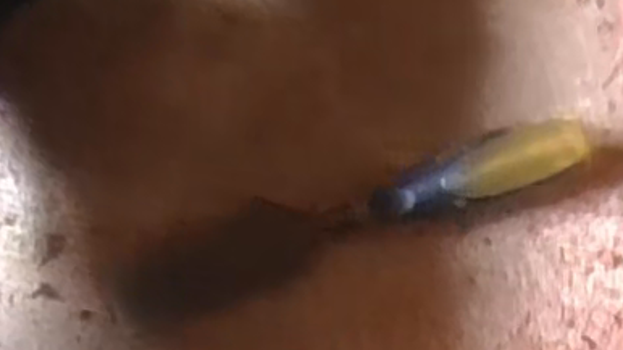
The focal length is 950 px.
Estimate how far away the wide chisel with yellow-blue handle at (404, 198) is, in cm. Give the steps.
Opposite edges: (124, 300), (580, 122)
Real span ≈ 23.3 cm
Span in pixels = √((580 - 124)² + (300 - 122)²) = 490 px
Distance = focal length · real span / span in pixels = 950 · 23.3 / 490 = 45.2 cm
